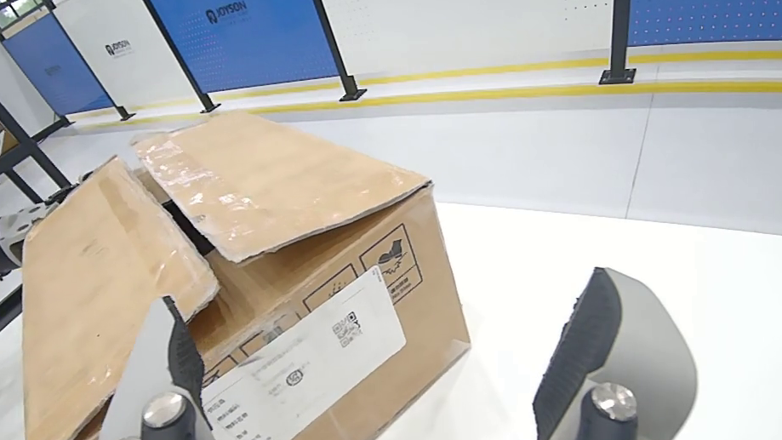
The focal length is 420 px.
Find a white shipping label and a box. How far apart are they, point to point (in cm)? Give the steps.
White shipping label: at (315, 362), depth ≈ 24.0 cm
Box: at (303, 219), depth ≈ 22.1 cm
Gap across the image ≈ 8.1 cm
Depth gap = 24.0 - 22.1 = 1.9 cm
Straight-line distance = √(gap across the image² + depth gap²) = √(8.1² + 1.9²) = 8.3 cm
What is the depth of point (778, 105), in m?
1.370
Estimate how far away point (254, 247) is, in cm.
20.4
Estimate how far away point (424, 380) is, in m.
0.315
